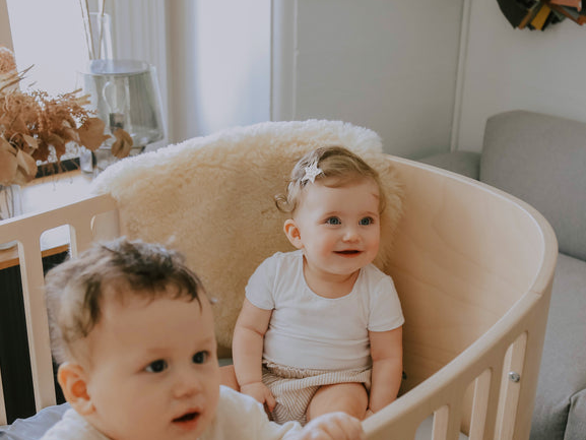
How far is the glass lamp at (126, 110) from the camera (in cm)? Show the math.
Edge pixels: (98, 59), (97, 173)
Physical size ≈ 24.7 cm
Apparent size = √((98 - 97)² + (173 - 59)²) = 114 px
Focal length ≈ 840 px
Distance from the camera = focal length · physical size / apparent size = 840 · 24.7 / 114 = 182.0 cm
